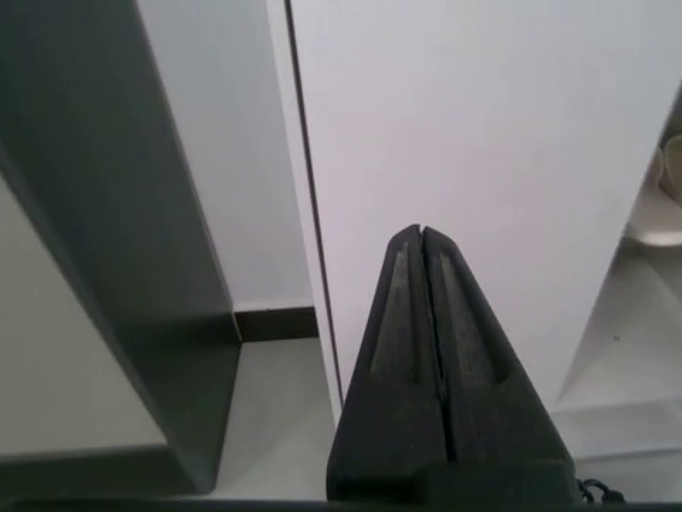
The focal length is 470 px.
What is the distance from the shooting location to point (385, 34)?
25.7 centimetres

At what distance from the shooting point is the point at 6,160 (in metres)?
0.306

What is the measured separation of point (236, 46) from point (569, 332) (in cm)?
44.2

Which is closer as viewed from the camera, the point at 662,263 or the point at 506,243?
the point at 506,243

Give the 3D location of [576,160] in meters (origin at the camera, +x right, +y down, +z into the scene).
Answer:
(0.161, -0.066, 0.303)

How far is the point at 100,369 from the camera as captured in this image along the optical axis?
1.409 feet

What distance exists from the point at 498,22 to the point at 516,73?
32 mm

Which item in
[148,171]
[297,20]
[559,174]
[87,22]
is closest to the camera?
[297,20]

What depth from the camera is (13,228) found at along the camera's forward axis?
0.337m

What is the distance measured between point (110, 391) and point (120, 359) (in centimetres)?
4.9

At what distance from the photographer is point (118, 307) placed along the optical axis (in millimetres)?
414

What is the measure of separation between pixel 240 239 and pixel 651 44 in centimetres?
51.7

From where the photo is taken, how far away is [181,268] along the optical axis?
550 mm

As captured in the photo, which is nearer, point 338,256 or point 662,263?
point 338,256

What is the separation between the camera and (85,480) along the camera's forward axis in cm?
57.7

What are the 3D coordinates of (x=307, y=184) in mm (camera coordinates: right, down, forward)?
(-21, -48, 316)

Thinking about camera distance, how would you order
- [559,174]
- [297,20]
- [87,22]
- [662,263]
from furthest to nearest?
1. [662,263]
2. [87,22]
3. [559,174]
4. [297,20]

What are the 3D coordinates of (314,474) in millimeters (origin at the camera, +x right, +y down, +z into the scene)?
(-32, 281, 596)

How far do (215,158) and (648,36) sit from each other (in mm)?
461

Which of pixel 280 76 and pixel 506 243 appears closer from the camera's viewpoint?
pixel 280 76

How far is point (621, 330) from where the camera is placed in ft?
1.818

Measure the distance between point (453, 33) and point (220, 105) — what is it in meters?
0.347

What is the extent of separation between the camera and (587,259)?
14.05 inches
